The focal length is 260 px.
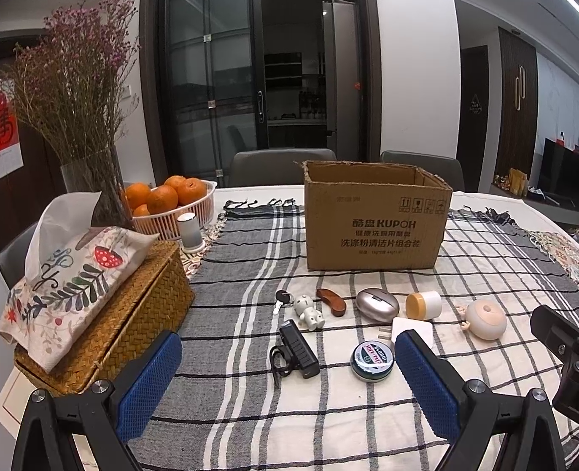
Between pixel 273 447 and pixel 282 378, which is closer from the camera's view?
pixel 273 447

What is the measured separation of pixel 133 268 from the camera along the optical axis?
273mm

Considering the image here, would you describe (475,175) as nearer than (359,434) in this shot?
No

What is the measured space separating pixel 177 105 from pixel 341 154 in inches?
48.46

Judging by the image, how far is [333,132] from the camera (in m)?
1.743

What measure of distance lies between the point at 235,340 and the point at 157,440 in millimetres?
161

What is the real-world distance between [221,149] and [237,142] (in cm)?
12.5

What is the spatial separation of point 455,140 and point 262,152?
56.41 inches

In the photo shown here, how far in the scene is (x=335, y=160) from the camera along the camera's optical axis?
32.96 inches

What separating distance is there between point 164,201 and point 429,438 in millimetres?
584

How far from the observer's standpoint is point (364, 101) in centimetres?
152.6

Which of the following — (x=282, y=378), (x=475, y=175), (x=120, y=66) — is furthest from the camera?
(x=475, y=175)

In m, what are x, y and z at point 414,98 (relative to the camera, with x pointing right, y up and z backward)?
(0.796, 0.897, -1.362)

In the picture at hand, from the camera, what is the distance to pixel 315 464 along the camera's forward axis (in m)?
0.164

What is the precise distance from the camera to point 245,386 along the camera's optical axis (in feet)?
0.800

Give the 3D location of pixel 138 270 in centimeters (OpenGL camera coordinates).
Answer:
(-19.1, -4.0, -28.5)

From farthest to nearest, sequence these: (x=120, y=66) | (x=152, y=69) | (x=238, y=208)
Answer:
(x=152, y=69) > (x=238, y=208) > (x=120, y=66)

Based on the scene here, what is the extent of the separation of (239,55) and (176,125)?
66.3cm

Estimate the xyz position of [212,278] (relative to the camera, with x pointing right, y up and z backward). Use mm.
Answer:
(-130, -71, -419)

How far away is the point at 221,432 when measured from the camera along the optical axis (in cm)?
19.3

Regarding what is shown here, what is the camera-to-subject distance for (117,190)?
0.401 metres

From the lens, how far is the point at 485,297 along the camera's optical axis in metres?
0.335

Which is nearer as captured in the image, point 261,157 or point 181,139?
point 261,157
